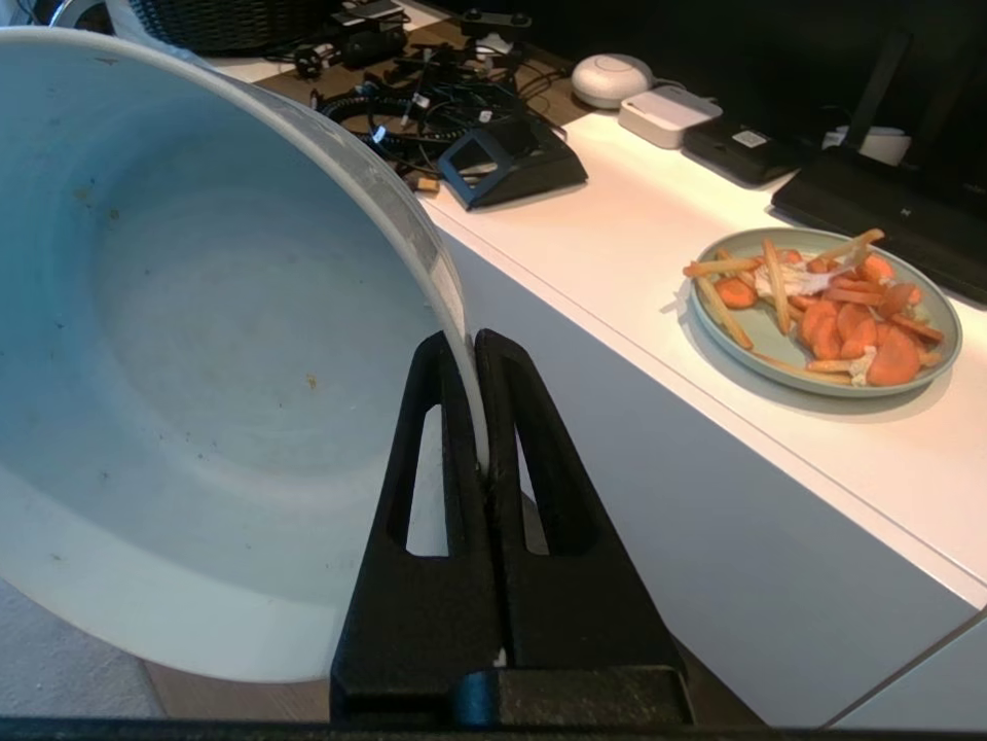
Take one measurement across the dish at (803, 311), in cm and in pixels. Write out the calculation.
Actual size ≈ 20.4 cm
Edge pixels: (690, 305), (958, 320)
Apparent size = √((958 − 690)² + (320 − 305)²) = 268 px
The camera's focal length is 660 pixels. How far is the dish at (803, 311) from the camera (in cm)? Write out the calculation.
Distance = focal length × actual size / apparent size = 660 × 20.4 / 268 = 50.2 cm
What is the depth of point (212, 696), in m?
0.767
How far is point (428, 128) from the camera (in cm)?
76.9
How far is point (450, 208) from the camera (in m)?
0.683
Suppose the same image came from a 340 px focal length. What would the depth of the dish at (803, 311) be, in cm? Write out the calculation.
Distance = focal length × actual size / apparent size = 340 × 20.4 / 268 = 25.9 cm
